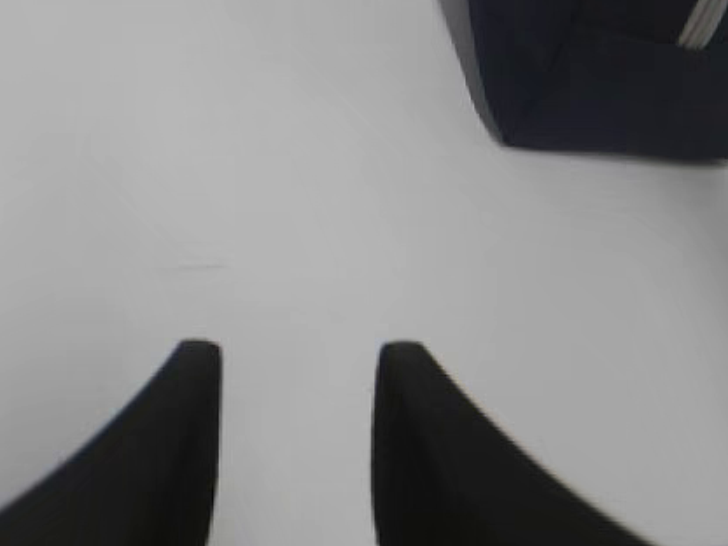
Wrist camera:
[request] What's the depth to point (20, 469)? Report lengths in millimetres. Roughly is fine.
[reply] 365
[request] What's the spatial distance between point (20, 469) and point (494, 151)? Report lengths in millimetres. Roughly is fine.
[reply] 295
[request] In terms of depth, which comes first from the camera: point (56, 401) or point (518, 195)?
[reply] point (56, 401)
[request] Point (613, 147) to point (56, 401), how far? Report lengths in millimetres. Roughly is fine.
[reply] 320
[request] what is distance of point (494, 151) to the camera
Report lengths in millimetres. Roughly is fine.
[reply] 489
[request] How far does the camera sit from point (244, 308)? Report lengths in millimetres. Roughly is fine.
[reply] 418
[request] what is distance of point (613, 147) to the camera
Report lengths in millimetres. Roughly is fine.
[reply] 487
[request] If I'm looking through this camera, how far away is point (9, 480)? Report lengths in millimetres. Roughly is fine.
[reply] 362
